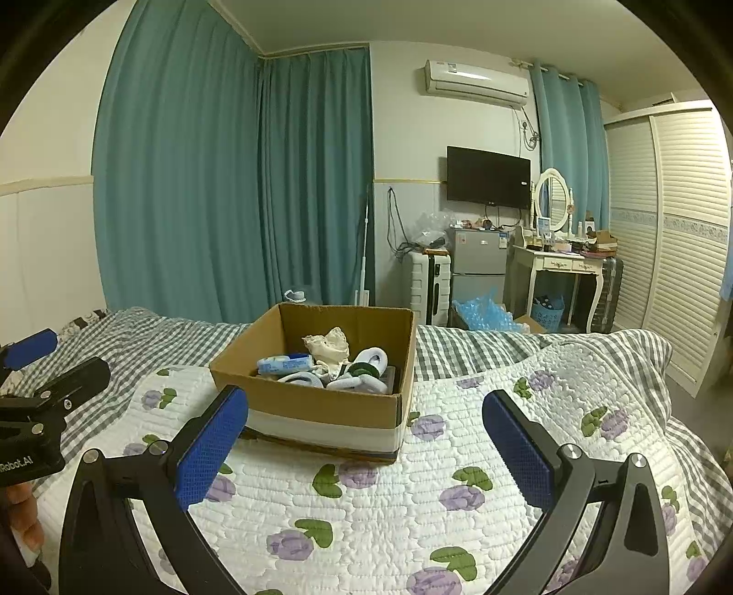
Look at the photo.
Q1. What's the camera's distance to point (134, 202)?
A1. around 78.8 cm

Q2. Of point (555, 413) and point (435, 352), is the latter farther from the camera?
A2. yes

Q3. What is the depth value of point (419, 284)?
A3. around 177.7 cm

